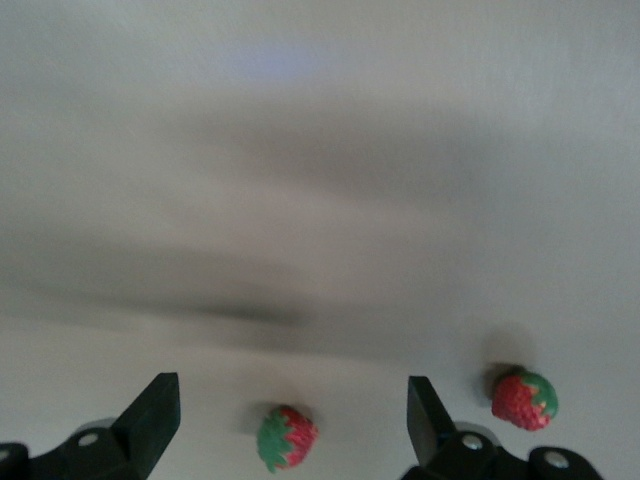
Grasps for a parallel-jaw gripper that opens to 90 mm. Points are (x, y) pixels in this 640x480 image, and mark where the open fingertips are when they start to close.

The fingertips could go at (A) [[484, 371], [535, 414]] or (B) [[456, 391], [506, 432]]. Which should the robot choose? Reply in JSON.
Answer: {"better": "A", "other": "slips"}

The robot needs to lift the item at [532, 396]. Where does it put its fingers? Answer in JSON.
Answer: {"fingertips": [[459, 403], [576, 376]]}

